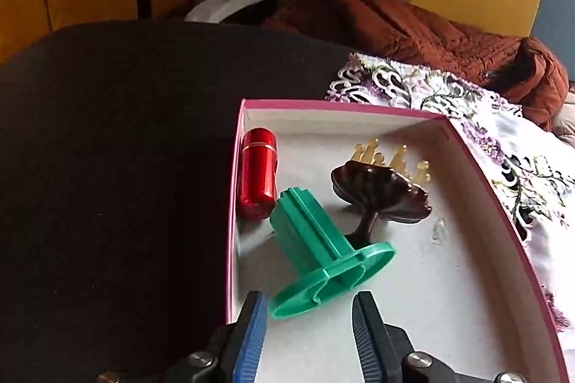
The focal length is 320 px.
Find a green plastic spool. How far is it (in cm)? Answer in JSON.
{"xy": [326, 258], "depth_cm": 15.3}
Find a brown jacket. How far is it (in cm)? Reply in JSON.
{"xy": [418, 33], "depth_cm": 58.6}
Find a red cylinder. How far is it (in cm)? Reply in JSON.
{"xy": [259, 178], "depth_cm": 19.7}
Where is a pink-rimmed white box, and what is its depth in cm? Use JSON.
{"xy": [452, 302], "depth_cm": 18.4}
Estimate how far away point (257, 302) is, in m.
0.109
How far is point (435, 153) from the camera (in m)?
0.271
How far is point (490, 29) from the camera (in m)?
0.690
